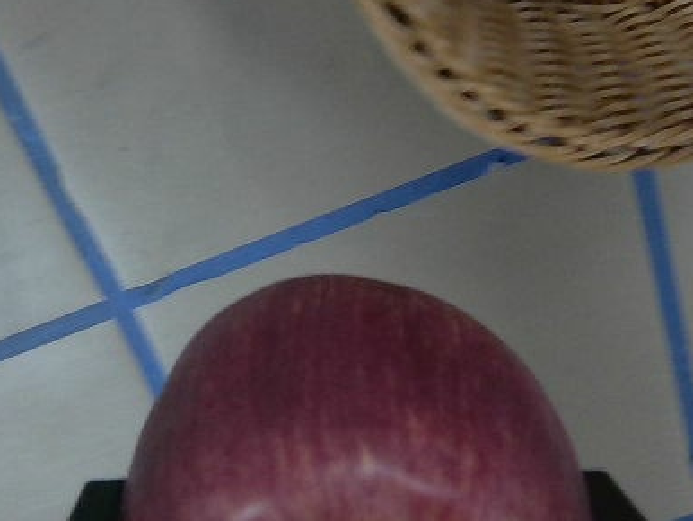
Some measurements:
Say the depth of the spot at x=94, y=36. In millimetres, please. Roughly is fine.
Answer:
316
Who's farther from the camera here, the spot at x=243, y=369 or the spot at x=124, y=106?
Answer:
spot at x=124, y=106
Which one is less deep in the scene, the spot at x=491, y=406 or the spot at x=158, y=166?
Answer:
spot at x=491, y=406
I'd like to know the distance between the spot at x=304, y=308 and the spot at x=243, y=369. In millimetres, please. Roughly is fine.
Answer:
16
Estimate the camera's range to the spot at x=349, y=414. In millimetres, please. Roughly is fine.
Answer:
123
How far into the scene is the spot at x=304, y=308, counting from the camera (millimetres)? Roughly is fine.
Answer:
142
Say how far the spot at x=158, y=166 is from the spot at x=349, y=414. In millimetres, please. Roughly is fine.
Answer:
242
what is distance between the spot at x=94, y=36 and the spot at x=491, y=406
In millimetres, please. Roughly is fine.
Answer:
247
